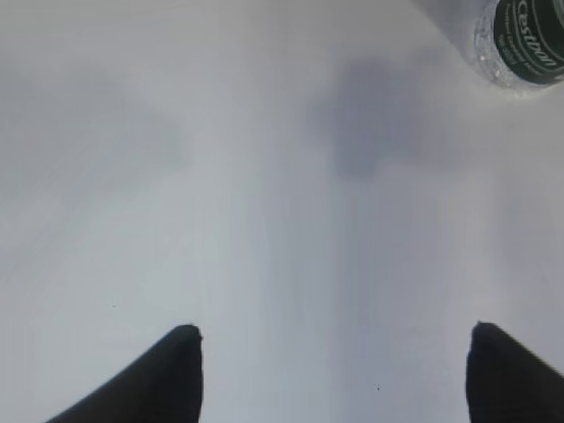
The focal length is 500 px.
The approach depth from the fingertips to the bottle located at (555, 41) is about 13.3 cm.
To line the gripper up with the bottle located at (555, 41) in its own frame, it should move 9.6 cm right and 7.0 cm up.
